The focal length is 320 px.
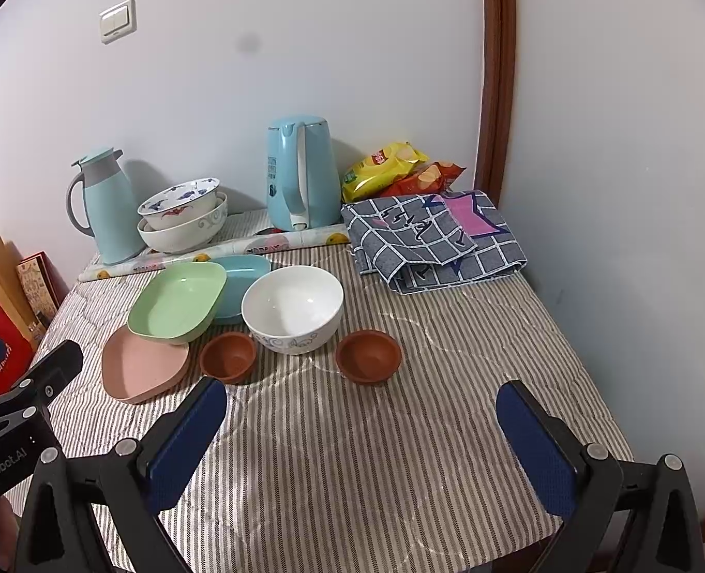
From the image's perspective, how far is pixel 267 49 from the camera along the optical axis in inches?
19.19

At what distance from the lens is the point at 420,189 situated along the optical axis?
54.0 centimetres

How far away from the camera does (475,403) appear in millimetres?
314

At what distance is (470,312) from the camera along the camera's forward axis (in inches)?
16.57

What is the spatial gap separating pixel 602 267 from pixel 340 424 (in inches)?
18.06

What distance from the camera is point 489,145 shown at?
2.095 feet

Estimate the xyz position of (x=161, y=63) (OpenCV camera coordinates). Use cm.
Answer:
(-40.2, -46.3, 45.1)

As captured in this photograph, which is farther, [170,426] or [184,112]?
[184,112]

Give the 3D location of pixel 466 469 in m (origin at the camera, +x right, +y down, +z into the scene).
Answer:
(0.110, 0.179, 0.259)

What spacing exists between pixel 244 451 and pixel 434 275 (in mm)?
354

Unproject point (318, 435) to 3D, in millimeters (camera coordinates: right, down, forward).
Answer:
(-35, 152, 298)

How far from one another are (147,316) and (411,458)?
1.285ft

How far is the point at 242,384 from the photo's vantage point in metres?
0.347

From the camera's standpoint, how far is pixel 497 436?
0.281m

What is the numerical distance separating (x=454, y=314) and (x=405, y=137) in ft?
1.425

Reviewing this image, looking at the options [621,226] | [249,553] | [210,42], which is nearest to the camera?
[249,553]

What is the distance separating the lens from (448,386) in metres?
0.335

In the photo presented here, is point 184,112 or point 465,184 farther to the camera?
point 465,184

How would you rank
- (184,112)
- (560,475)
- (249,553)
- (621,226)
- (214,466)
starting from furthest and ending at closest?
(184,112) > (621,226) > (214,466) > (249,553) > (560,475)

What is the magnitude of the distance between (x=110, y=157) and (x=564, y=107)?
0.862 m

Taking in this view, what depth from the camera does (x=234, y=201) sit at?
26.66 inches

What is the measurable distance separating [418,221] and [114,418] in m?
0.538
